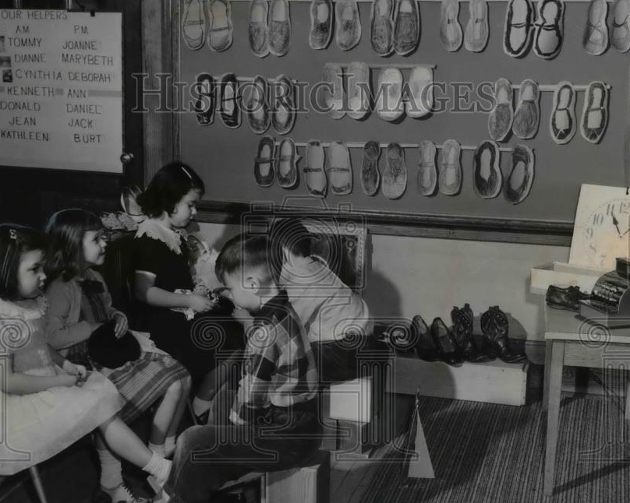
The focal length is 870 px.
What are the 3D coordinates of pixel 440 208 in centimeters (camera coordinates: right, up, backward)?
(40, 14, -278)

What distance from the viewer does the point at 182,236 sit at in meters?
2.59

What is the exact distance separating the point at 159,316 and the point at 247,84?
73cm

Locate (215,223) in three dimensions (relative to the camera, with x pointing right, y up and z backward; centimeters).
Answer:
(-29, 8, -259)

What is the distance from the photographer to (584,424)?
2680mm

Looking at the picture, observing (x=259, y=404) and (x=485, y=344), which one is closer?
(x=259, y=404)

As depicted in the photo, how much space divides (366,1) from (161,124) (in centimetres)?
70

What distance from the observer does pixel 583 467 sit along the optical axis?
264cm

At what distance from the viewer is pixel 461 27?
8.53 ft

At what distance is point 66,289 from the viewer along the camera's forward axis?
96.7 inches

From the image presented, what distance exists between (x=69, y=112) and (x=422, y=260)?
1156 mm

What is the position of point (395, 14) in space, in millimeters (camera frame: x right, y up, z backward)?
(237, 698, -2581)

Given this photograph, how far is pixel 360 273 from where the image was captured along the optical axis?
105 inches

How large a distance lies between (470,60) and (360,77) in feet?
1.08

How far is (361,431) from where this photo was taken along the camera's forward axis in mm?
2621

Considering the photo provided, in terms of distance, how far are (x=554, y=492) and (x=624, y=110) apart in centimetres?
115

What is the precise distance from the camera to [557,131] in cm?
266

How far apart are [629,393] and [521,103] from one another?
93cm

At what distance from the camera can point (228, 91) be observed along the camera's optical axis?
2594 mm
